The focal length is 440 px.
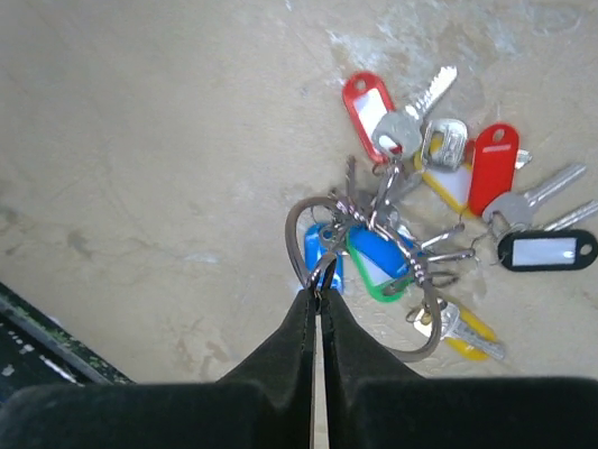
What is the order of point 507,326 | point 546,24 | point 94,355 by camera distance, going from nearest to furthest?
point 546,24 < point 507,326 < point 94,355

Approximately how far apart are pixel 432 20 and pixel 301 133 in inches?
3.36

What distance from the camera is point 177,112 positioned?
10.33 inches

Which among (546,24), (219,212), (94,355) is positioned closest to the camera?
(546,24)

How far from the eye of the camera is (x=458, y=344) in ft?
0.81

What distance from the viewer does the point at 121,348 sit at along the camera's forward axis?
1.034 ft

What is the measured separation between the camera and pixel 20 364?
34.1cm

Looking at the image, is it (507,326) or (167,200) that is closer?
(507,326)

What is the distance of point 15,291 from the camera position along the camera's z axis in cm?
33.1

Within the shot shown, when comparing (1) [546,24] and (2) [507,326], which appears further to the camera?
(2) [507,326]

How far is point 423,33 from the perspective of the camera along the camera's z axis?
216mm

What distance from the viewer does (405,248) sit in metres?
0.23

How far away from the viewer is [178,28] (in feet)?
0.82

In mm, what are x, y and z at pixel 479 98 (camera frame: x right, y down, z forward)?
(89, -62, 215)

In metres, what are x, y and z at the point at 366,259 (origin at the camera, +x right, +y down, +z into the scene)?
(0.038, 0.020, 0.244)

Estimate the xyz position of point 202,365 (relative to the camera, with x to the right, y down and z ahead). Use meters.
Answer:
(-0.066, 0.096, 0.299)

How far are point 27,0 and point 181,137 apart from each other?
0.400 feet

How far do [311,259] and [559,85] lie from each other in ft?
0.50

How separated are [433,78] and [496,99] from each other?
3.2 cm

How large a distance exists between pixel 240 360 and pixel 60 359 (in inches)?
5.89

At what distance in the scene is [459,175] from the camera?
0.23 metres

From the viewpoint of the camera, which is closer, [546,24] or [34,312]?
[546,24]

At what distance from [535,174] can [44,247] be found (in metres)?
0.32
